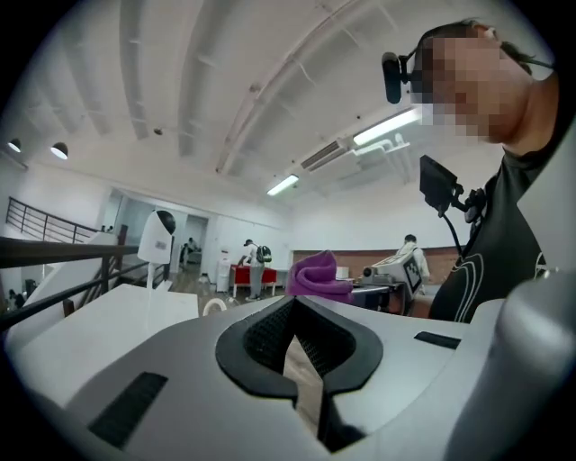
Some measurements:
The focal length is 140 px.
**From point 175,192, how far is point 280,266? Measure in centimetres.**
They're about 439.9 centimetres apart.

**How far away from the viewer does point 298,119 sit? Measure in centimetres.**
219.6 centimetres or so.

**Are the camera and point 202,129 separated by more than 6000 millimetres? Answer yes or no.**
no

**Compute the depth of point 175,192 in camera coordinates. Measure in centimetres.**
About 334.7 centimetres.

